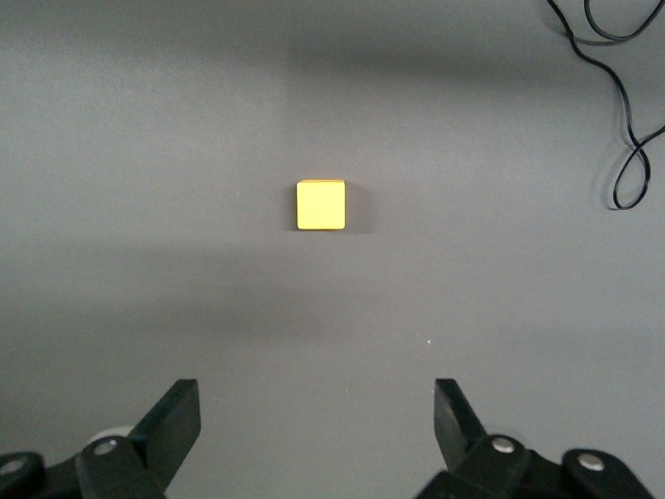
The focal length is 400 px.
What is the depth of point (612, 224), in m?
0.48
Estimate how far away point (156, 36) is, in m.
0.44
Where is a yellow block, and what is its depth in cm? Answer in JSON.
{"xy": [322, 198], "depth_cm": 42.4}
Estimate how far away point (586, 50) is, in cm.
43.7
